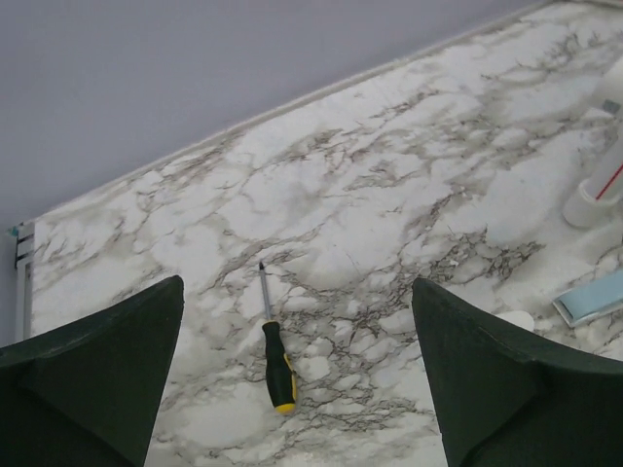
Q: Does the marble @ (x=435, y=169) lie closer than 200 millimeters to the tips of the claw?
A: no
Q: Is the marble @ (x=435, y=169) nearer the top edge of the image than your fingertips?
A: yes
